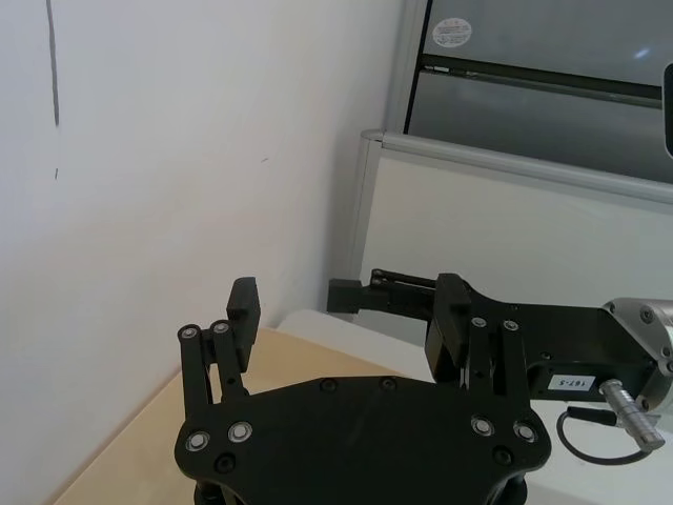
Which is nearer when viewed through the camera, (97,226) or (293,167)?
(97,226)

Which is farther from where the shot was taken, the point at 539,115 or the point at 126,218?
the point at 539,115

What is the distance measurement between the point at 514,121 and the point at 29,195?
2.460 feet

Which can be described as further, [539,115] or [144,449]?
[539,115]

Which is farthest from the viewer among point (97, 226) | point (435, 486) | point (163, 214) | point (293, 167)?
point (293, 167)

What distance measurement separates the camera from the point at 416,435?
0.101 m

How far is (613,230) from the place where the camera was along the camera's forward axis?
581mm

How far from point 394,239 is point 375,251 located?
0.040m

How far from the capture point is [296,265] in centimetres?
58.3

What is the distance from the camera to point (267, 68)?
364 mm

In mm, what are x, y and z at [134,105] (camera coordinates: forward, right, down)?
(242, -119, -87)

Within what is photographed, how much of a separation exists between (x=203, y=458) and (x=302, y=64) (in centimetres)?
40.5

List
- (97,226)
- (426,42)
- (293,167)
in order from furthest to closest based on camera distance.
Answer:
1. (426,42)
2. (293,167)
3. (97,226)

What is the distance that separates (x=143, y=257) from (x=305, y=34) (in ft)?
0.897

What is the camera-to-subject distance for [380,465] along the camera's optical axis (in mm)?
96

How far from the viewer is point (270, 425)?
0.104 meters

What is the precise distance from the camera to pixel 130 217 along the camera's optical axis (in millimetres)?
267

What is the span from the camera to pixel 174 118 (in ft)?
0.904

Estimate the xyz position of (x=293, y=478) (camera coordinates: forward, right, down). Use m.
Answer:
(0.094, -0.010, 0.051)

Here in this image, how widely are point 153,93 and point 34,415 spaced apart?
0.673ft

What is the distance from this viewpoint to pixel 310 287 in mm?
678

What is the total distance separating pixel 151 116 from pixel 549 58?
68.0 centimetres

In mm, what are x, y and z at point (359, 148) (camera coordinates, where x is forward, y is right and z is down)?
(652, 37, -165)
